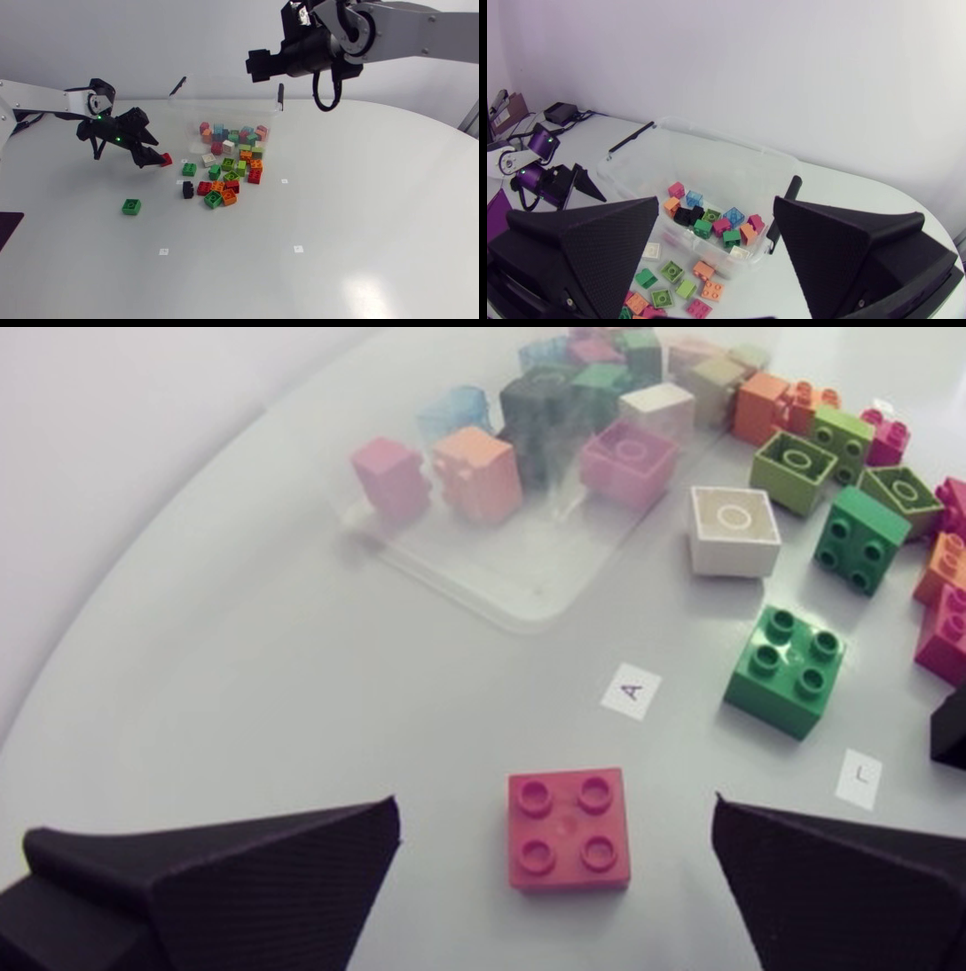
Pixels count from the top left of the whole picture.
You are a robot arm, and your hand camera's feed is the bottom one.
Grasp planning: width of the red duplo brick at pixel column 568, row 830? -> 3.2 centimeters
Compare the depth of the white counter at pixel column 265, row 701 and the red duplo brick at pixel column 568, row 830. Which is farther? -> the white counter
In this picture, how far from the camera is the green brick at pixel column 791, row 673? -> 14.4 centimeters
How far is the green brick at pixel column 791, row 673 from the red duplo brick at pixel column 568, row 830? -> 8.3 centimeters
